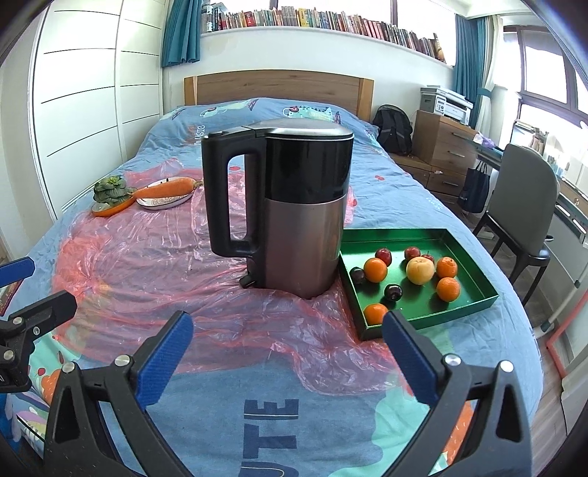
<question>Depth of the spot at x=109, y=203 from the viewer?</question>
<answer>It's roughly 527 mm from the lens.</answer>
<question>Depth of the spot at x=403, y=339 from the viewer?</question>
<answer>It's roughly 83 mm from the lens.</answer>
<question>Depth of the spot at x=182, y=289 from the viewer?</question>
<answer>It's roughly 326 mm from the lens.</answer>
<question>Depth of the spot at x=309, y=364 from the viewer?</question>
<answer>It's roughly 235 mm from the lens.</answer>
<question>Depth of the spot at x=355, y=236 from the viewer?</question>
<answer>It's roughly 434 mm from the lens.</answer>
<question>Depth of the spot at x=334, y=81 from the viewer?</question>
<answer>It's roughly 1396 mm from the lens.</answer>
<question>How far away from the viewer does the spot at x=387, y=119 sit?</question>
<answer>Depth: 1461 mm.</answer>
